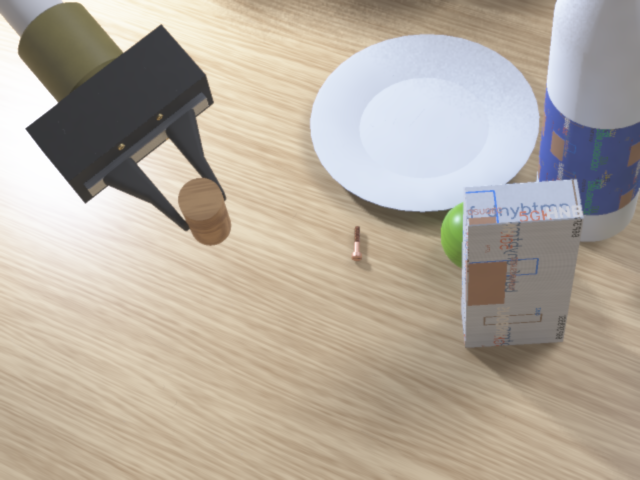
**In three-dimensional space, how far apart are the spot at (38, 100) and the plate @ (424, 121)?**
39 centimetres

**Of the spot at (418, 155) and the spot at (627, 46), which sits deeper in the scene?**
the spot at (418, 155)

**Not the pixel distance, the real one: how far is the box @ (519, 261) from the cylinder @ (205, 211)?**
24 centimetres

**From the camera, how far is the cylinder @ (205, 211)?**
79 centimetres

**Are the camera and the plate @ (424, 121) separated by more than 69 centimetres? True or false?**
true

